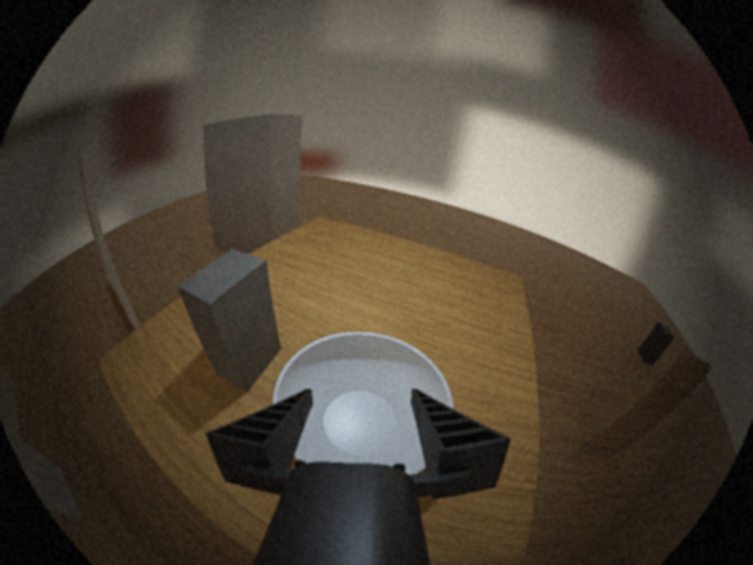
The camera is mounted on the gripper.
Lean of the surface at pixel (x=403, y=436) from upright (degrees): 59
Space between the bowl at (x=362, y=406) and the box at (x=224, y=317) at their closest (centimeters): 7.2
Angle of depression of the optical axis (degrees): 34
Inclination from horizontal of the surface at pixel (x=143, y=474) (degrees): 0
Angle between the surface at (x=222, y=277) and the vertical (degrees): 90
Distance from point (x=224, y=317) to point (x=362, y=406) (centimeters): 24.6
